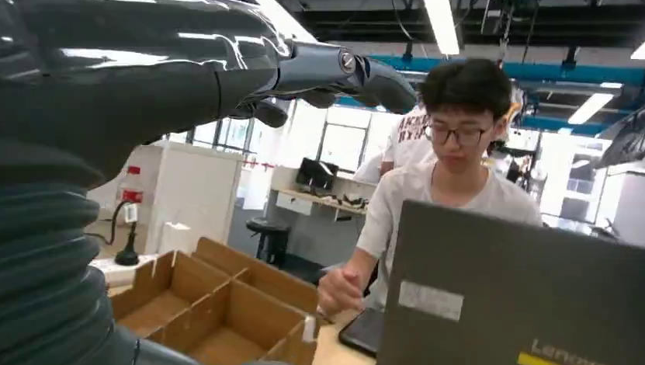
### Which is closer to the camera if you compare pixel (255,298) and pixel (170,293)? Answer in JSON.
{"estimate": "pixel (255,298)"}

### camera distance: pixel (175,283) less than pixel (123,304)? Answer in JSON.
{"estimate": false}

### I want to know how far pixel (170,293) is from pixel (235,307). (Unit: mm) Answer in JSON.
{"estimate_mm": 102}

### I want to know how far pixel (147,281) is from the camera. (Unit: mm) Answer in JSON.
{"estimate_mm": 399}

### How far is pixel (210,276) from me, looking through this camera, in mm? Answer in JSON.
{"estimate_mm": 403}

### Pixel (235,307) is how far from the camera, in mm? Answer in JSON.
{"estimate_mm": 392}

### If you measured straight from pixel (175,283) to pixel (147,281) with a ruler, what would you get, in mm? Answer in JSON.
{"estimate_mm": 39}

